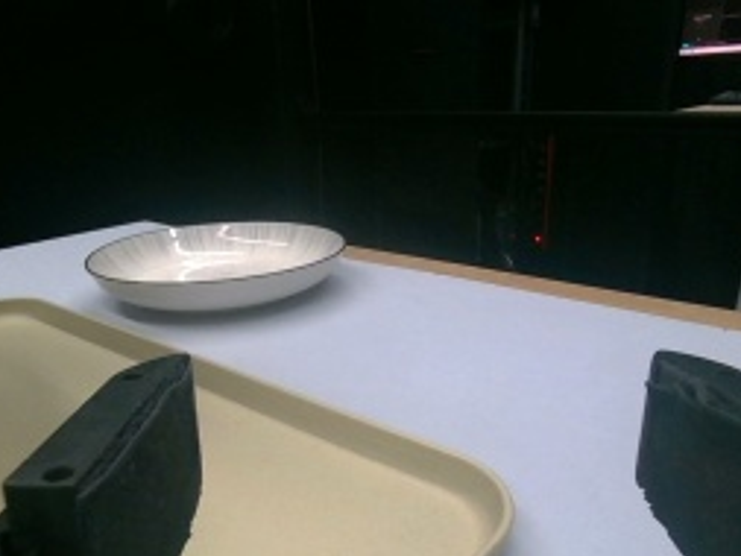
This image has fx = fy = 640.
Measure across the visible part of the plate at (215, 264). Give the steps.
Real size ≈ 15.3 cm
Edge pixels: (92, 276), (338, 257)
Apparent size = √((338 − 92)² + (276 − 257)²) = 247 px
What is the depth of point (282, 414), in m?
0.268
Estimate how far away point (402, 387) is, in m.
0.304
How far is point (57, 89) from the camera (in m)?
0.914
